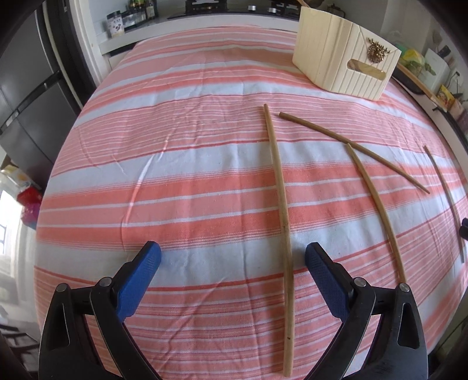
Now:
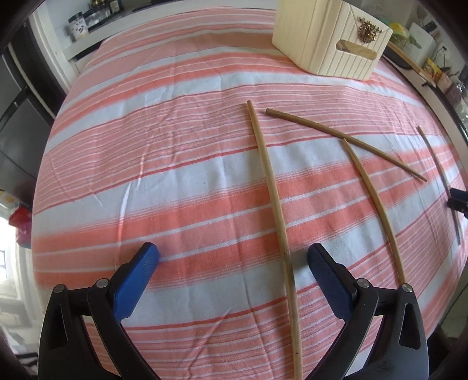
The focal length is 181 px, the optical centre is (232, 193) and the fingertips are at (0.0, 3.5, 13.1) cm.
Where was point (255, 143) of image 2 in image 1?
[267, 136]
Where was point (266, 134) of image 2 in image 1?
[278, 132]
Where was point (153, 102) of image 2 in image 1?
[182, 97]
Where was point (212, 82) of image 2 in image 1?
[235, 88]
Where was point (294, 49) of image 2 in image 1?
[310, 67]
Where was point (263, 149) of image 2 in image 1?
[273, 142]
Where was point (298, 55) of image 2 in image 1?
[313, 72]
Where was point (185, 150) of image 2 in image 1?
[206, 135]
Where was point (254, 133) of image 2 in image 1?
[267, 129]
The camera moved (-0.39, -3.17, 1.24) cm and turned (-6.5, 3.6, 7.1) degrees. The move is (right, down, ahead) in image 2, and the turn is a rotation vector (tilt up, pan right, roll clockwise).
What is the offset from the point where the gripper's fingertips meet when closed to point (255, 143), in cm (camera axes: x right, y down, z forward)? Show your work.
In image 1: (267, 136)
Lens distortion: small
With the camera's turn undone = (267, 136) rotated by (6.5, -3.6, -7.1) degrees = (248, 110)
Disparity in y = 110 - 143 = -33 px
Pixels from centre = 110 - 193 = -83 px
Depth = (focal length * move down - pixels from centre * move ahead) / disparity = (181 * (-3.17) - (-83) * 1.24) / (-33) = (-573.77 - (-102.92)) / (-33) = -470.85 / (-33) = 14.3 cm
Right of the camera ≈ 1.9 cm
Down from the camera ≈ -4.1 cm
Offset = (right, down, depth) - fingertips = (1.9, -4.1, 14.3) - (0.0, 3.5, 13.1) = (1.9, -7.6, 1.2) cm
Between the fingers? no
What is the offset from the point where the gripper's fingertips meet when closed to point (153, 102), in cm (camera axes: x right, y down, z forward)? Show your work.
In image 1: (182, 97)
Lens distortion: large, but it has little effect on this depth
With the camera's turn undone = (182, 97) rotated by (6.5, -3.6, -7.1) degrees = (152, 75)
Disparity in y = 75 - 102 = -27 px
Pixels from centre = 75 - 193 = -118 px
Depth = (focal length * move down - pixels from centre * move ahead) / disparity = (181 * (-3.17) - (-118) * 1.24) / (-27) = (-573.77 - (-146.32)) / (-27) = -427.45 / (-27) = 15.8 cm
Right of the camera ≈ -8.2 cm
Down from the camera ≈ -9.5 cm
Offset = (right, down, depth) - fingertips = (-8.2, -9.5, 15.8) - (0.0, 3.5, 13.1) = (-8.2, -13.0, 2.7) cm
Between the fingers? no
